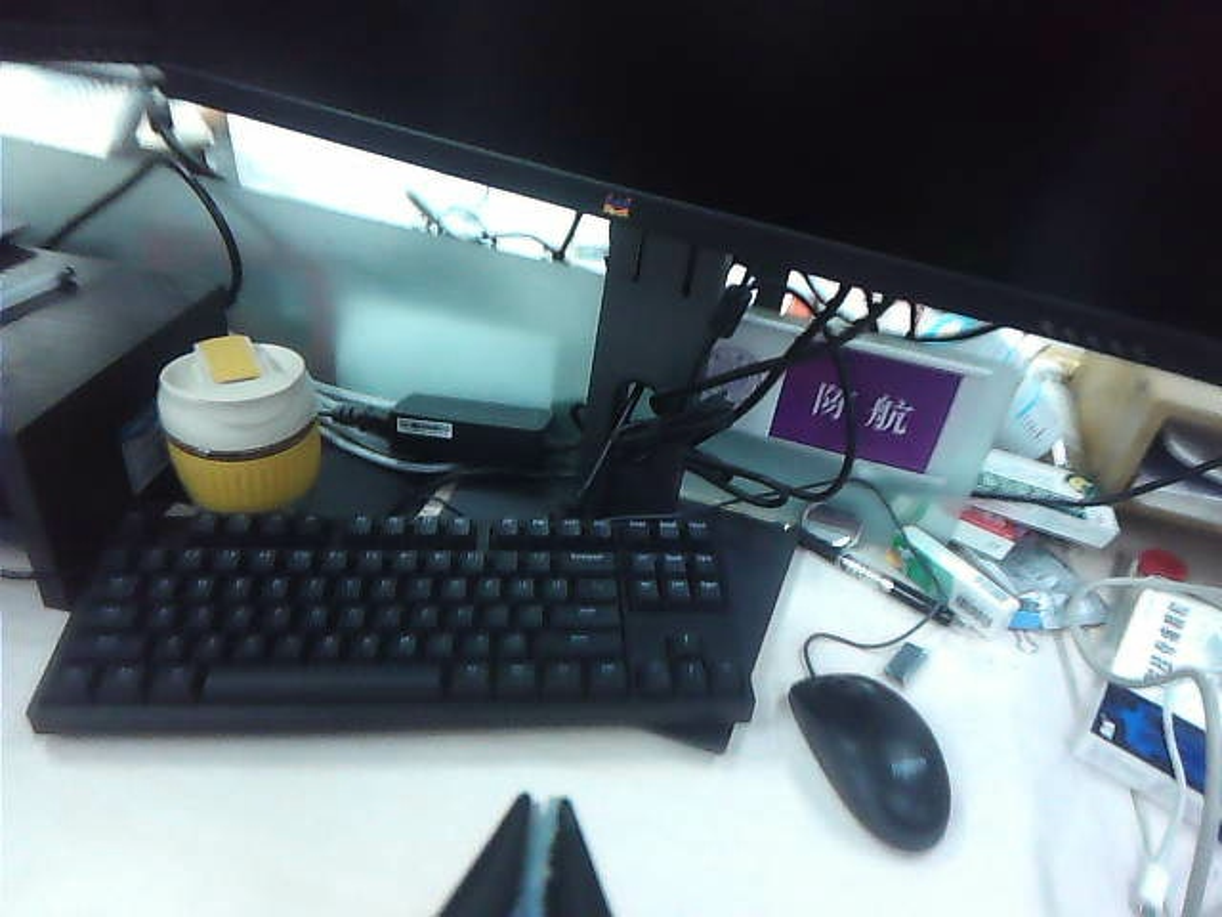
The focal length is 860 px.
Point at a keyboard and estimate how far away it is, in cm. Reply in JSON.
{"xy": [273, 621], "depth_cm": 46.5}
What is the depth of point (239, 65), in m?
0.439
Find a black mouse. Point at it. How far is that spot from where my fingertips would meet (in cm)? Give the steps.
Where the fingertips would meet: at (542, 808), depth ≈ 9.5 cm
Black mouse: at (875, 749), depth ≈ 46.0 cm
Ahead = object depth - fingertip depth = 46.0 - 9.5 = 36.5 cm
Right of the fingertips ≈ 14.0 cm
Down from the fingertips ≈ 11.5 cm
Distance = √(ahead² + right² + down²) = √(36.5² + 14.0² + 11.5²) = 40.7 cm
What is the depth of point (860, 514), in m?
0.641
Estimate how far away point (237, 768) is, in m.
0.439
